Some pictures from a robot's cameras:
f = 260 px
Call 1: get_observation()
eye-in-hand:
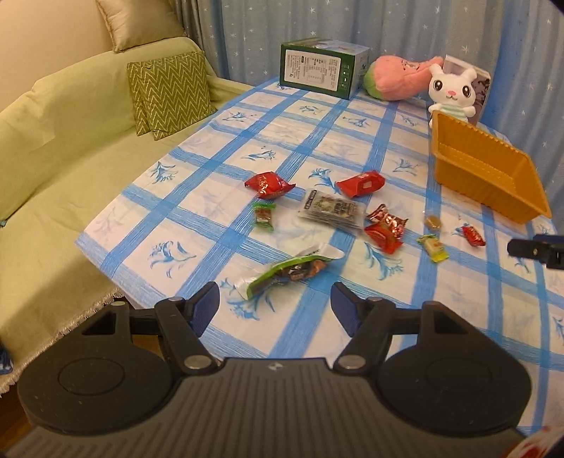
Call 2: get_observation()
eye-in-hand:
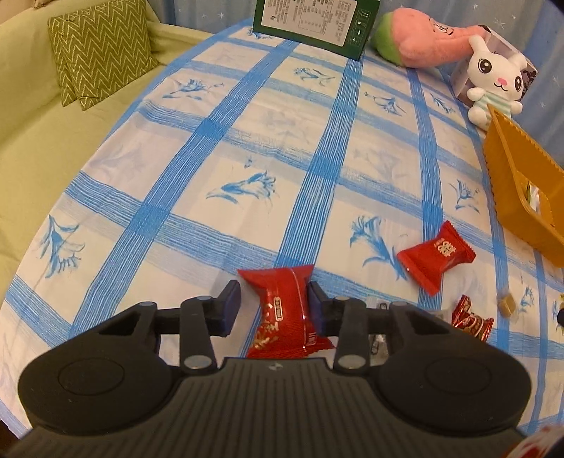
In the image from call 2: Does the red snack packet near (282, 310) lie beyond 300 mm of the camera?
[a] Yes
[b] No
[b]
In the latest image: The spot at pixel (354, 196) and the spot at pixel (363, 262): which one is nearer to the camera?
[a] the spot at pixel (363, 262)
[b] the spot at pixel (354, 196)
[a]
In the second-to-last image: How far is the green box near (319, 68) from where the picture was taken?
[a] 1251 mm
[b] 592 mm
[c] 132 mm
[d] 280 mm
[b]
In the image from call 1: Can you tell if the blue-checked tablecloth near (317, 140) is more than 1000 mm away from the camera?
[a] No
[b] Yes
[a]
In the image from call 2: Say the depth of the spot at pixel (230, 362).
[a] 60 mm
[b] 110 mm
[a]
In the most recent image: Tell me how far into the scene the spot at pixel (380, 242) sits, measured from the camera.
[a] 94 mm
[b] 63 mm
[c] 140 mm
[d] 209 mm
[d]
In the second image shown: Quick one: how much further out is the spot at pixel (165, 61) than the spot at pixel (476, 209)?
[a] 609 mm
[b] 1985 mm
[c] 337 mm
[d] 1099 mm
[a]
